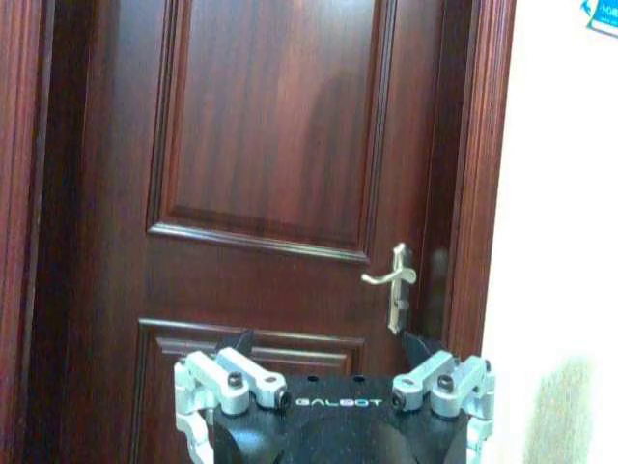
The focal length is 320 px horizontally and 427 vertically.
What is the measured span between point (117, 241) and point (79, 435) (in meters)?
0.26

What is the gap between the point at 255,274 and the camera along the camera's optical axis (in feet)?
1.90

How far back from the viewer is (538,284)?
0.59 metres

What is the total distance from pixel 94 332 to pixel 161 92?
32.7 centimetres

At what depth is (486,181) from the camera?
1.762ft

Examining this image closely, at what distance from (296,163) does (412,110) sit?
0.809ft

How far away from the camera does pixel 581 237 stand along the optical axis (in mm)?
599

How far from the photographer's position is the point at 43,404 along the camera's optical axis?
476 millimetres

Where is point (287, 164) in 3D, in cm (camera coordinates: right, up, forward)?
(-5.2, 9.4, 59.2)

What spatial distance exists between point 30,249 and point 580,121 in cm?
92.4

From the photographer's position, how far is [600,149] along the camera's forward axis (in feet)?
1.98

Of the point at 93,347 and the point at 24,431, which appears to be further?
the point at 93,347

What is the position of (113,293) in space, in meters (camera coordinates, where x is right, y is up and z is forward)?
(-0.344, -0.079, 0.535)

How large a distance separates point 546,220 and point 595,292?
0.15 meters

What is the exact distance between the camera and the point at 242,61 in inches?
22.56

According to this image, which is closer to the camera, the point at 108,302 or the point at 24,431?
the point at 24,431

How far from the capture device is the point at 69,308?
1.695ft

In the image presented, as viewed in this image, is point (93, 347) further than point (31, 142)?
Yes

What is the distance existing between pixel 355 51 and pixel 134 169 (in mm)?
434

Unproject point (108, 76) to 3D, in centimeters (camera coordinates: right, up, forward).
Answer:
(-34.6, 19.3, 52.6)

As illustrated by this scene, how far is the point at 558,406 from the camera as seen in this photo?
1.961ft
